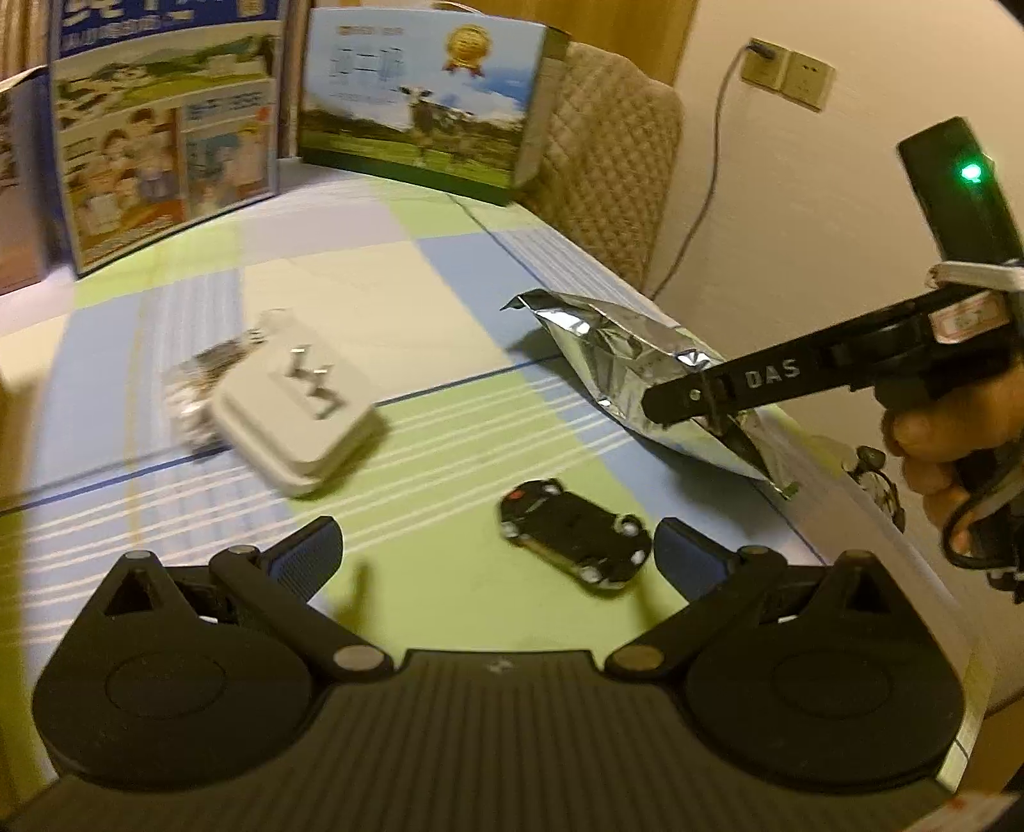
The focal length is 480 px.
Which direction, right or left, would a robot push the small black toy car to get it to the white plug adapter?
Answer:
left
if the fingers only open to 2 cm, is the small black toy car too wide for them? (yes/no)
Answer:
yes
